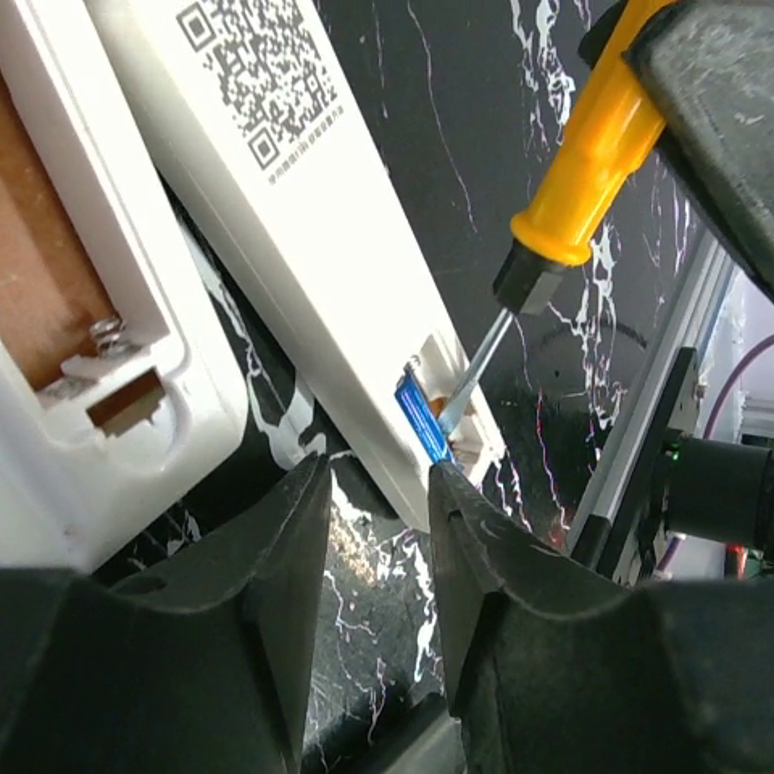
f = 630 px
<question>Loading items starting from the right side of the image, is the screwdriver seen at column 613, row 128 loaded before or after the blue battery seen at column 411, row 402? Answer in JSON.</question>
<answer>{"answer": "before"}</answer>
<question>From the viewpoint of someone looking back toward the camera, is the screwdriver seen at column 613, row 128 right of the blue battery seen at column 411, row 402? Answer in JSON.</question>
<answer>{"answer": "no"}</answer>
